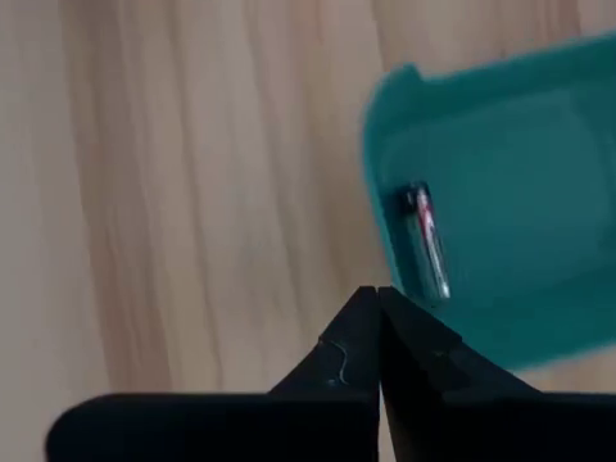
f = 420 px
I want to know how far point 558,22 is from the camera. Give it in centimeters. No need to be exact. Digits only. 18
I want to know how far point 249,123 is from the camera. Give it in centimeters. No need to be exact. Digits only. 19
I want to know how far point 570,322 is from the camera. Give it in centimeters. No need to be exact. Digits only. 16
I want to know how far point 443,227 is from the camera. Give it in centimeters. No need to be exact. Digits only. 18
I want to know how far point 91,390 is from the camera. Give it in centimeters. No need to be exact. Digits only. 19
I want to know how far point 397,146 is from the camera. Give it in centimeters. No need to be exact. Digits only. 19
